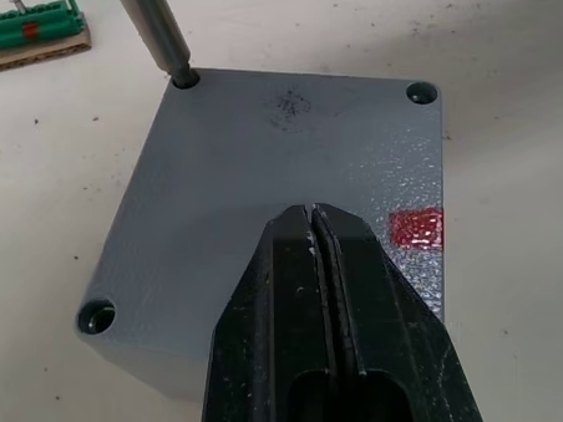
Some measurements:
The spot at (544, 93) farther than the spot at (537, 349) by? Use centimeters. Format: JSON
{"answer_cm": 4.8}
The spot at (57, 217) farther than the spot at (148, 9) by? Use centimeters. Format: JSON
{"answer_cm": 6.6}
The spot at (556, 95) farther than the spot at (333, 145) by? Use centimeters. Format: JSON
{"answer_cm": 7.3}
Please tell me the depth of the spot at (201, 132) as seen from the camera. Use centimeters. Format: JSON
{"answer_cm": 12.0}
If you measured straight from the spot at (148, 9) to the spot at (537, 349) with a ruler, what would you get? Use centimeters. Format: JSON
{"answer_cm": 13.8}
